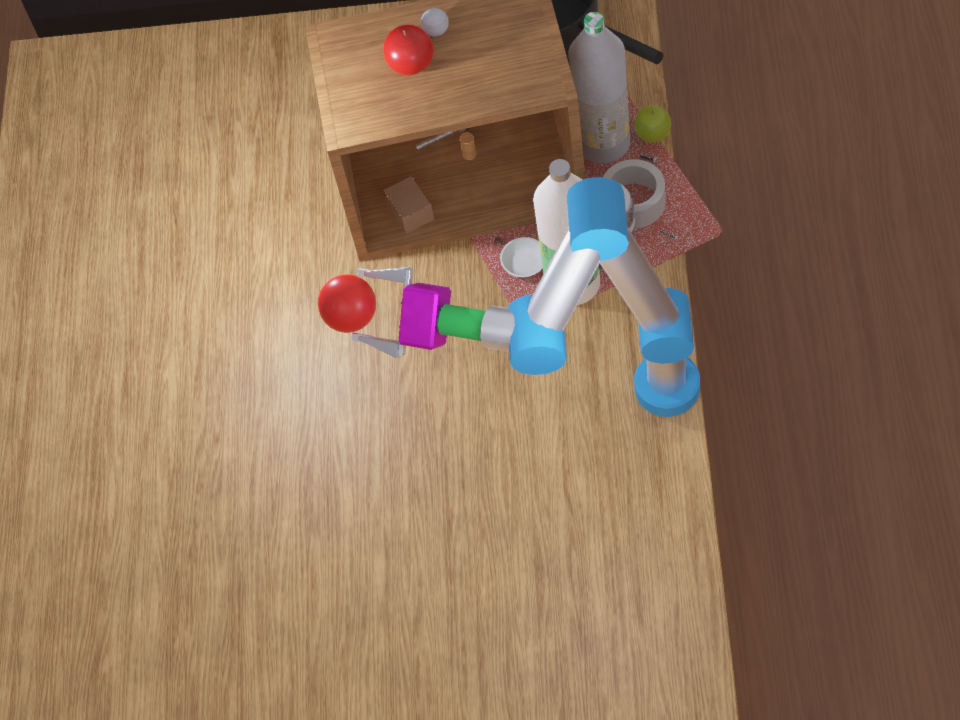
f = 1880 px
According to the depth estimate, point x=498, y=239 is 305 cm from the camera.
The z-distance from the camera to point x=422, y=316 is 258 cm.
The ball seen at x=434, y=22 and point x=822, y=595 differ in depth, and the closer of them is the ball seen at x=434, y=22.
